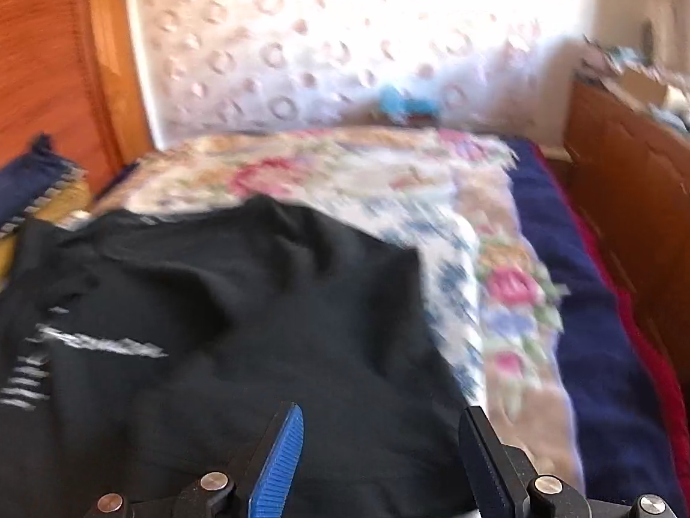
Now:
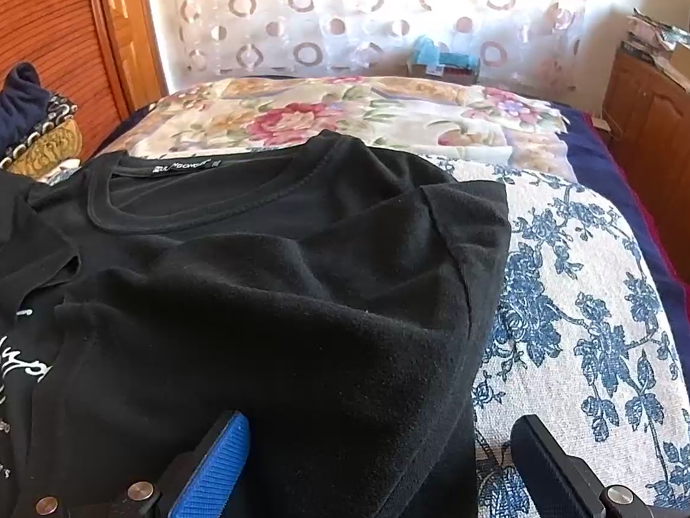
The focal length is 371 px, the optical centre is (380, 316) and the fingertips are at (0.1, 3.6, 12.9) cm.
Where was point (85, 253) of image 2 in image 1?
[100, 275]
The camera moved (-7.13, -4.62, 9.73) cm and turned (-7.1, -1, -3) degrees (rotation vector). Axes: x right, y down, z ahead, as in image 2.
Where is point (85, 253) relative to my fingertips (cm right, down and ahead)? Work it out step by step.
Same point in image 1: (100, 275)
Lens distortion: too large to triangulate
Depth ≈ 16.7 cm
Right of the camera ≈ -17.6 cm
Down from the camera ≈ -3.7 cm
From the fingertips = (right, down, depth) - fingertips = (-17.6, -3.7, 16.7) - (0.1, 3.6, 12.9) = (-17.7, -7.3, 3.8) cm
Between the fingers? no
